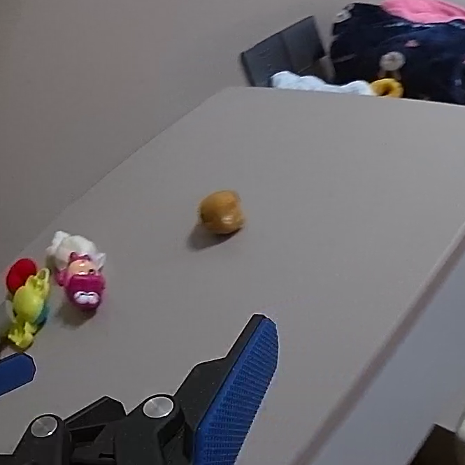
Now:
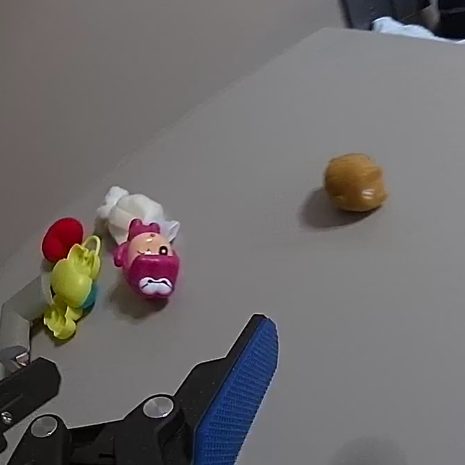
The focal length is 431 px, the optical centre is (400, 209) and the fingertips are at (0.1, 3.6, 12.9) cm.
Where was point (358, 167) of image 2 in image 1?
[219, 199]
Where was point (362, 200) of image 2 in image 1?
[224, 224]
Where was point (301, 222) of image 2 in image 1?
[186, 246]
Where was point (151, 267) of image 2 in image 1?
[82, 283]
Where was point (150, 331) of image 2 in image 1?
[85, 335]
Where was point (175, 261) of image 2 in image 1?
[100, 280]
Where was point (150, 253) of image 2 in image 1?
[82, 273]
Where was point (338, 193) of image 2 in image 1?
[207, 221]
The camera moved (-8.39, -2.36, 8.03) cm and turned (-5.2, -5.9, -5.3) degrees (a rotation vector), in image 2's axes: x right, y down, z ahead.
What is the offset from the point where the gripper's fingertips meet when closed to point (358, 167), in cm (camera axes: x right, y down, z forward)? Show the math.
Same point in image 1: (219, 199)
Lens distortion: too large to triangulate
Depth ≈ 26.1 cm
Right of the camera = (x − centre x) × depth / focal length = (358 − 400) × 26.1 / 431 = -2.5 cm
Down from the camera = (y − centre y) × depth / focal length = (167 − 209) × 26.1 / 431 = -2.5 cm
From the fingertips = (right, down, depth) − fingertips = (-2.5, -2.5, 26.1) − (0.1, 3.6, 12.9) = (-2.6, -6.1, 13.2) cm
Between the fingers? no
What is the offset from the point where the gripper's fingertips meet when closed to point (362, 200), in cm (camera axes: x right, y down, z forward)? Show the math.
Same point in image 1: (224, 224)
Lens distortion: too large to triangulate
Depth ≈ 26.0 cm
Right of the camera = (x − centre x) × depth / focal length = (362 − 400) × 26.0 / 431 = -2.3 cm
Down from the camera = (y − centre y) × depth / focal length = (200 − 209) × 26.0 / 431 = -0.5 cm
From the fingertips = (right, down, depth) − fingertips = (-2.3, -0.5, 26.0) − (0.1, 3.6, 12.9) = (-2.4, -4.1, 13.1) cm
Between the fingers? no
